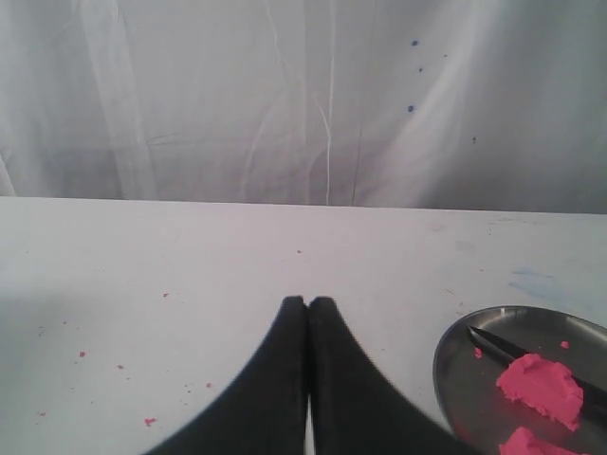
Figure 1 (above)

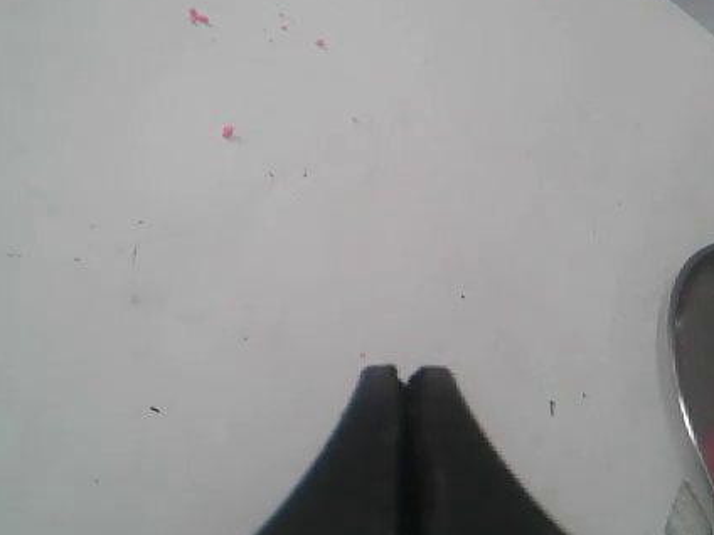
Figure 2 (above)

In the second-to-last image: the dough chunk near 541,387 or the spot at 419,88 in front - The dough chunk near 541,387.
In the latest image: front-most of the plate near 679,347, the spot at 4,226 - The spot at 4,226.
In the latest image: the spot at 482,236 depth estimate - 14.4 in.
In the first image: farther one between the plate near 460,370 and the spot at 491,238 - The spot at 491,238.
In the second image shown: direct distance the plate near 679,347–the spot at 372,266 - 6.3 in.
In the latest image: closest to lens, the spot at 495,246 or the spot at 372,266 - The spot at 372,266.
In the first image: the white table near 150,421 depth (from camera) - 16.6 in.
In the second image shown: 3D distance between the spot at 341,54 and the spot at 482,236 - 4.3 in.
